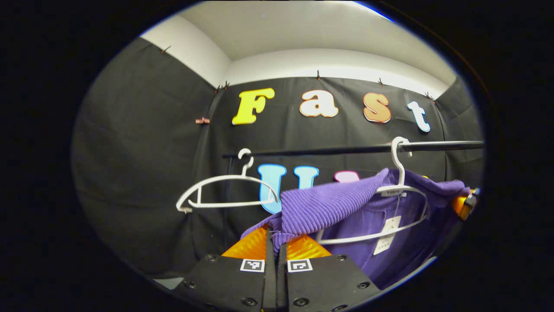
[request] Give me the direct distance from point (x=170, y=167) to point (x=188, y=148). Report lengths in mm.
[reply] A straight line from point (x=170, y=167) to point (x=188, y=148) would be 218 mm long.
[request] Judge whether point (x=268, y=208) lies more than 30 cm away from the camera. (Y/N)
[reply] Y
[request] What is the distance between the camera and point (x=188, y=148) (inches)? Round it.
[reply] Point (x=188, y=148) appears at a camera distance of 33 in.
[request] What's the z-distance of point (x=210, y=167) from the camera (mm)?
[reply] From where the picture was taken, point (x=210, y=167) is about 886 mm away.
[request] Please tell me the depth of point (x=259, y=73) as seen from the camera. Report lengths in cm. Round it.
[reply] Point (x=259, y=73) sits 160 cm from the camera.
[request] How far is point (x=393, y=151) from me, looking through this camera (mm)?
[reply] Relative to the camera, point (x=393, y=151) sits at a depth of 168 mm.
